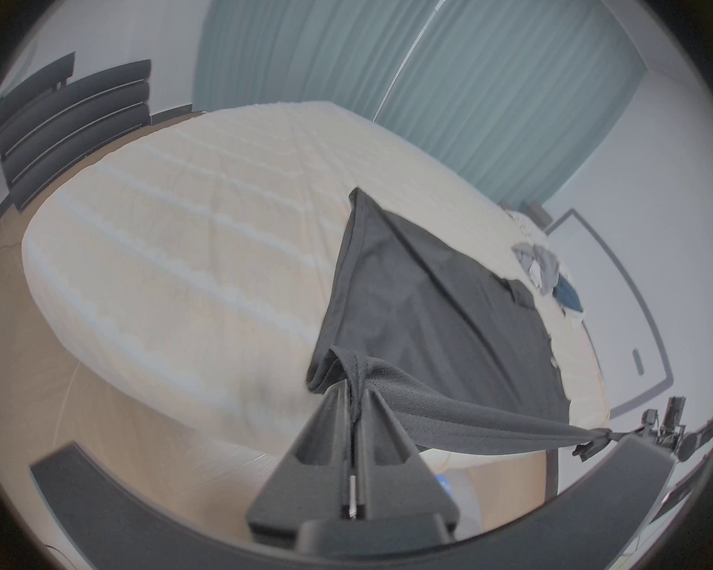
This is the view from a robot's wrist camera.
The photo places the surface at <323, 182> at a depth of 321 millimeters.
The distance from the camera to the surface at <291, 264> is 200 millimeters.
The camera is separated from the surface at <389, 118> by 1191 millimeters.
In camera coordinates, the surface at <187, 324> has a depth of 124 millimeters.
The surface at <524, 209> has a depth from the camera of 1550 millimeters.
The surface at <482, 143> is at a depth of 1226 millimeters.
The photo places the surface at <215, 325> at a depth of 134 millimeters.
